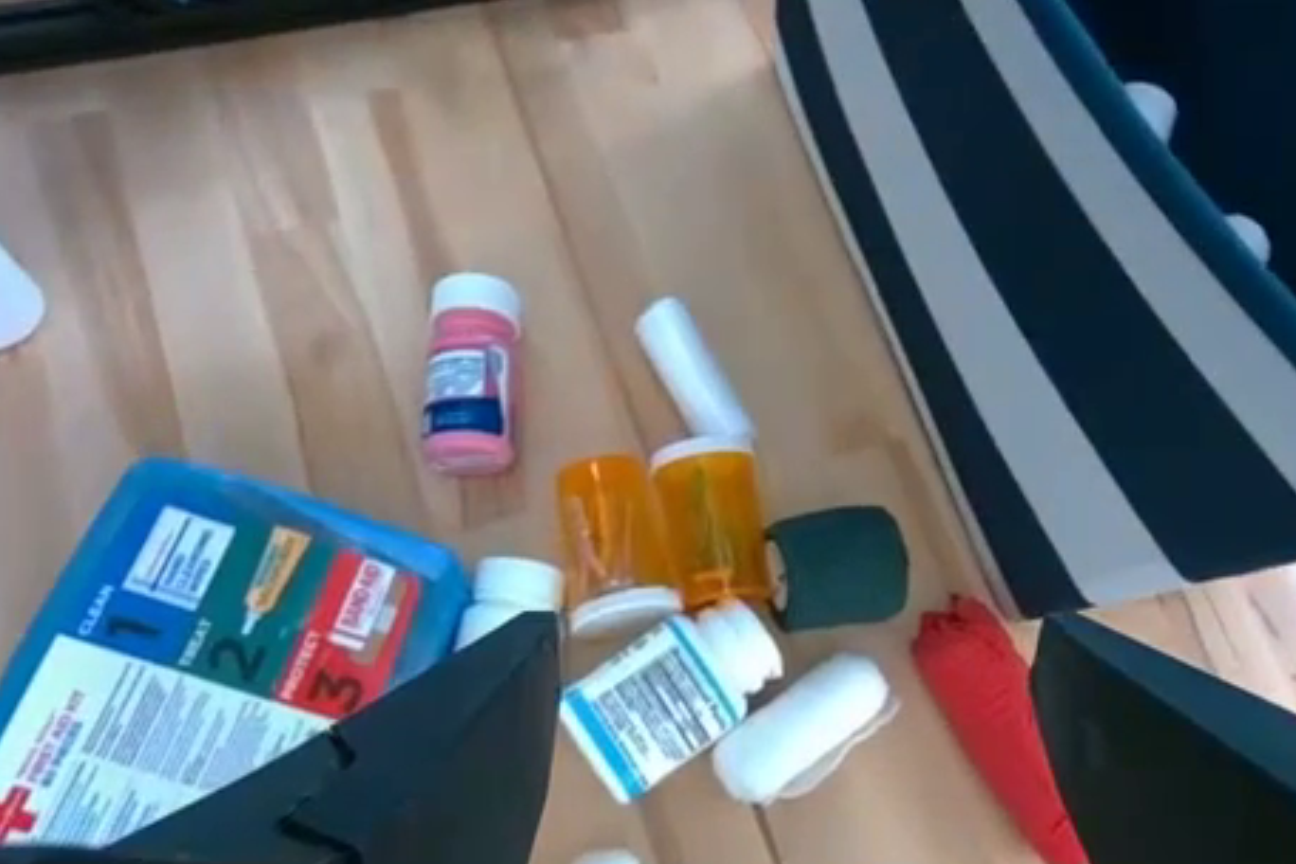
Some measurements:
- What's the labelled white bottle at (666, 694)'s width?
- 48 mm.
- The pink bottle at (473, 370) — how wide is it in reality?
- 36 mm.
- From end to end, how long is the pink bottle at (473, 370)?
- 87 mm.
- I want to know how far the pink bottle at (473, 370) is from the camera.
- 384 mm.
